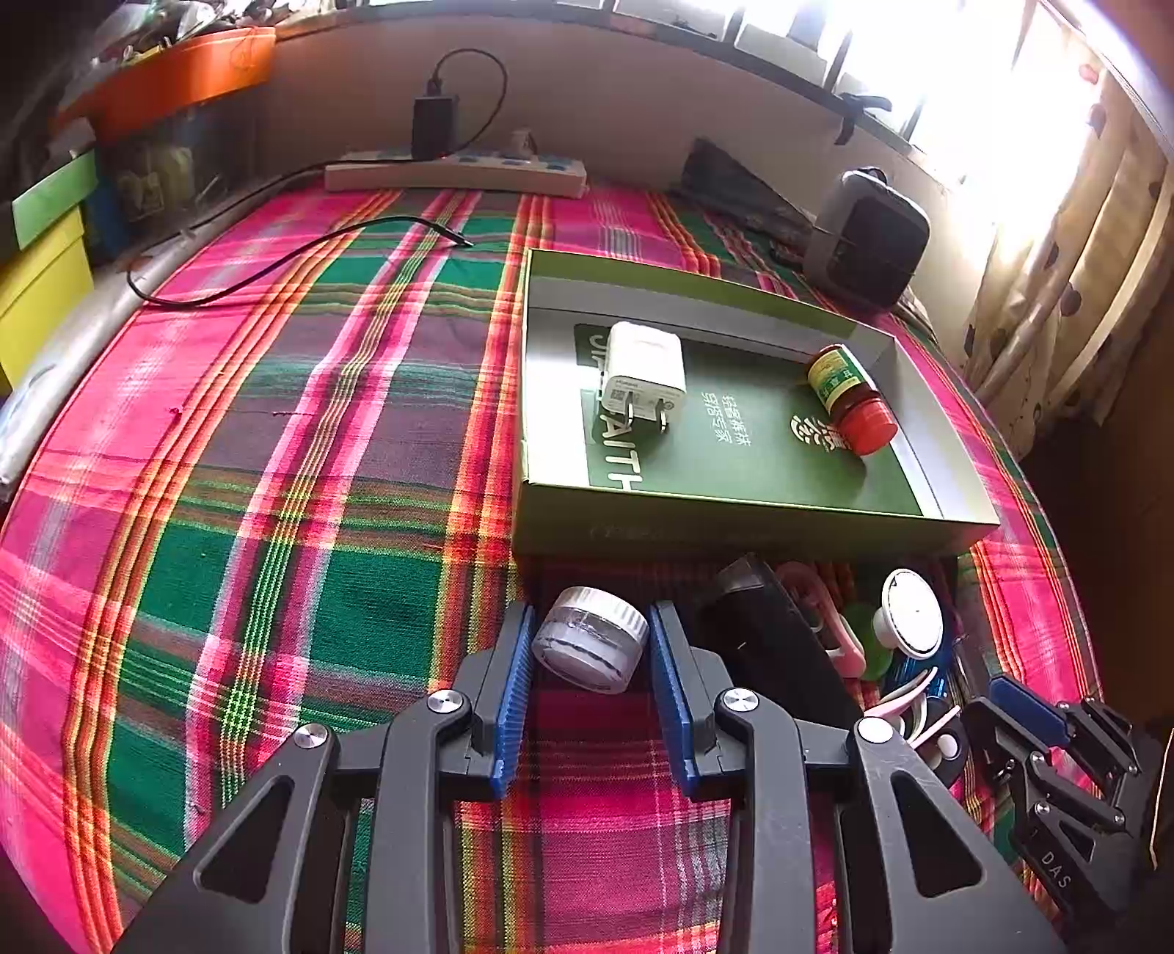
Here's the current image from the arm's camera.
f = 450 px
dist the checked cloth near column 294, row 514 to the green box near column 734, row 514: 141 mm
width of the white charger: 33 mm
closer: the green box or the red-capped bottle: the green box
